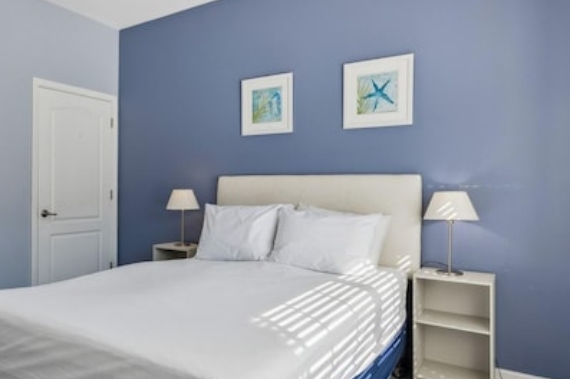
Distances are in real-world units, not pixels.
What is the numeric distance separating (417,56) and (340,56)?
0.53 meters

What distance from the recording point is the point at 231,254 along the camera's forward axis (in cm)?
294

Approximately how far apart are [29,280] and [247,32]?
9.41 ft

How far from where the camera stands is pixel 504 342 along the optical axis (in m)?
2.81

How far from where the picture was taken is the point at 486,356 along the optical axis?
111 inches

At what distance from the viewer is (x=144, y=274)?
238 centimetres

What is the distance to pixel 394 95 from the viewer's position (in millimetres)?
3080

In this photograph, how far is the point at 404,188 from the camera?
2984mm

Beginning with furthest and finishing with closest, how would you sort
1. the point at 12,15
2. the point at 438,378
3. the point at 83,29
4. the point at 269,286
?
the point at 83,29 → the point at 12,15 → the point at 438,378 → the point at 269,286

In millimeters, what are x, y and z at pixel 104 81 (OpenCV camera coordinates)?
(-1863, -1115, 4155)

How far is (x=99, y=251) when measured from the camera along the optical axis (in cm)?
412

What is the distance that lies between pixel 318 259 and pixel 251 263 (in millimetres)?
439

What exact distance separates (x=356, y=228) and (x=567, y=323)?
4.04ft

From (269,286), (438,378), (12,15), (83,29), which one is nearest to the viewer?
(269,286)

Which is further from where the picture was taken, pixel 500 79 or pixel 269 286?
pixel 500 79

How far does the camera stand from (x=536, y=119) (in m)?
2.73

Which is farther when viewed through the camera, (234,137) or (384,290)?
(234,137)

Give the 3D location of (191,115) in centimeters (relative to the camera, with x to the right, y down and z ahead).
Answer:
(-89, -70, 394)

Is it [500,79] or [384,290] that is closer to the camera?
[384,290]

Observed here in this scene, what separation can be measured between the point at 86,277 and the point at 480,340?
238 cm

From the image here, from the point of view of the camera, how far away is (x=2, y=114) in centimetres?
320

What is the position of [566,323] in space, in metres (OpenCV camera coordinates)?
(1.54, 0.75, 2.68)

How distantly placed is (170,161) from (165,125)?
0.36 metres
